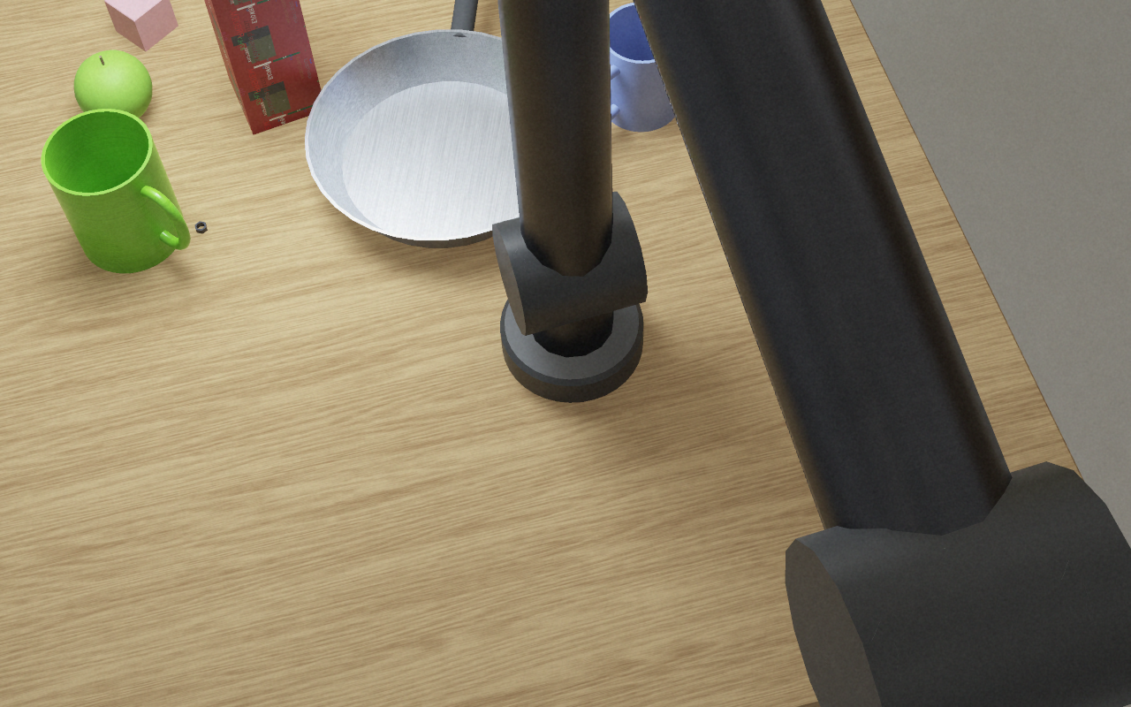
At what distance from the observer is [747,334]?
1293 millimetres

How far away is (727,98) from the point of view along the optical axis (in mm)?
573

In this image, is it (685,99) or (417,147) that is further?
(417,147)

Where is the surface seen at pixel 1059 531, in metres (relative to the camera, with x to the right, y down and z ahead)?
(0.166, 0.060, 0.516)

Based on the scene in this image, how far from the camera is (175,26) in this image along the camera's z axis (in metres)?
1.49

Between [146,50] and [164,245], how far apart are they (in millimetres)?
246

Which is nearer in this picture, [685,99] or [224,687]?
[685,99]

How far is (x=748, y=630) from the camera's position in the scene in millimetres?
1157

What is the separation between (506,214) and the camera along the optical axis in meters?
1.36

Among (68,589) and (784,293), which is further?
(68,589)

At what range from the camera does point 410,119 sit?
1420 millimetres

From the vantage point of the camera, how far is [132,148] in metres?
1.33

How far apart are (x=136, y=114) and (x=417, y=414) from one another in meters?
0.41

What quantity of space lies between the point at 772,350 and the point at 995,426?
0.73m

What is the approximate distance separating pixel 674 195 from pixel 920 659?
0.91 m

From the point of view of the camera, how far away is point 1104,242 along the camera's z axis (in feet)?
8.07

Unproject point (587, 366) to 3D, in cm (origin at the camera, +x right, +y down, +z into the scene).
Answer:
(1.7, 1.0, 124.0)
